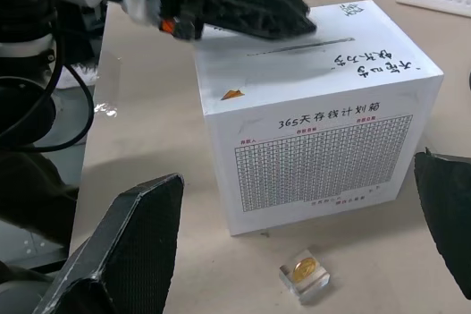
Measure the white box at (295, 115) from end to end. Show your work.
True span ≈ 16.0 cm
Edges: (210, 133), (439, 86)
Span in pixels = √((439 − 210)² + (133 − 86)²) = 234 px
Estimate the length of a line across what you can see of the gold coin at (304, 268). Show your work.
True span ≈ 2.2 cm
Edges: (292, 277), (315, 261)
Span in pixels = √((315 − 292)² + (277 − 261)²) = 28 px
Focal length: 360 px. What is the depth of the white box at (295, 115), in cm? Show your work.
Distance = focal length × true span ÷ span in pixels = 360 × 16.0 ÷ 234 = 24.6 cm
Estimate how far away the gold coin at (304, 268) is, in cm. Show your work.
Distance = focal length × true span ÷ span in pixels = 360 × 2.2 ÷ 28 = 28.3 cm
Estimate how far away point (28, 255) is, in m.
1.099
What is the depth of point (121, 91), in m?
0.474
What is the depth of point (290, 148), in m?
0.254
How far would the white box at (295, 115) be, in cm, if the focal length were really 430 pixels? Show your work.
Distance = focal length × true span ÷ span in pixels = 430 × 16.0 ÷ 234 = 29.4 cm
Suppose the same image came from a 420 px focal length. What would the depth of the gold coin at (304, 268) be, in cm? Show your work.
Distance = focal length × true span ÷ span in pixels = 420 × 2.2 ÷ 28 = 33.0 cm
